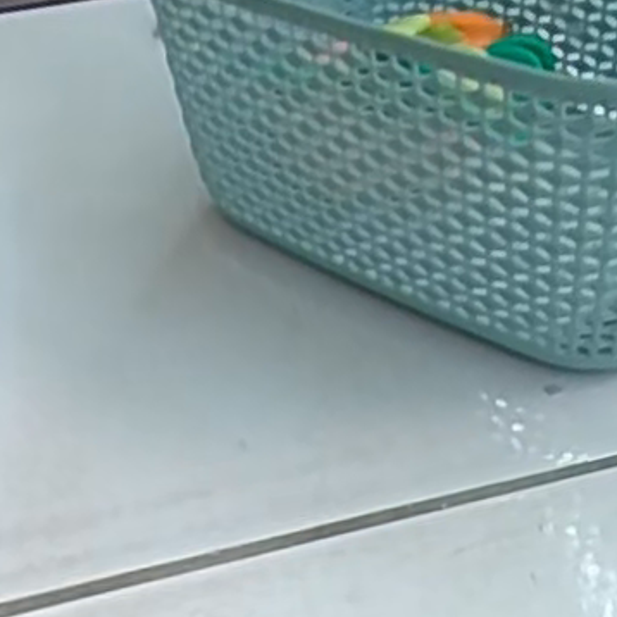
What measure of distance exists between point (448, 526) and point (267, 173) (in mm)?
101

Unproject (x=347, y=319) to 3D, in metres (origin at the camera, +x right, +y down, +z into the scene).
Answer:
(0.010, 0.003, 0.289)

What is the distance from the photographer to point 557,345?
0.256 meters

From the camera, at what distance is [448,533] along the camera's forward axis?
23.5cm

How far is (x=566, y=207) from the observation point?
22.8cm

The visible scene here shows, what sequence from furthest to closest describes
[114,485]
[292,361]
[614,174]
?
1. [292,361]
2. [114,485]
3. [614,174]

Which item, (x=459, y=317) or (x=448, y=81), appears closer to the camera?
(x=448, y=81)

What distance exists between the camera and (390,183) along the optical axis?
25.5 cm

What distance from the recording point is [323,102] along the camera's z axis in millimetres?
254

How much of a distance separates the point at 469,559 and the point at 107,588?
0.074 m

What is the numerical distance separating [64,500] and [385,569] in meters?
0.073

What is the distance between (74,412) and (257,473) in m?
0.051

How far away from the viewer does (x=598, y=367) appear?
25.8 cm

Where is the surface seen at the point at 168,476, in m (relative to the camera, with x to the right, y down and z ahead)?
(-0.031, 0.037, 0.252)

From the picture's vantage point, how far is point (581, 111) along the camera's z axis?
210mm

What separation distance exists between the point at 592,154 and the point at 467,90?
28 millimetres

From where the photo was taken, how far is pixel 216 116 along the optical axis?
0.287 m

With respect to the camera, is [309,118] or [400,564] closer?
[400,564]

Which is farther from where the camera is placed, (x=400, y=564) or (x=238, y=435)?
(x=238, y=435)

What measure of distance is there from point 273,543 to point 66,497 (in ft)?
0.161

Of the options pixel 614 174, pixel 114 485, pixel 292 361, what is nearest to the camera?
pixel 614 174

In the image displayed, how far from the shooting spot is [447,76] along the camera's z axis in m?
0.223

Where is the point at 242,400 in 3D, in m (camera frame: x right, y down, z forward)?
(-0.016, 0.022, 0.271)
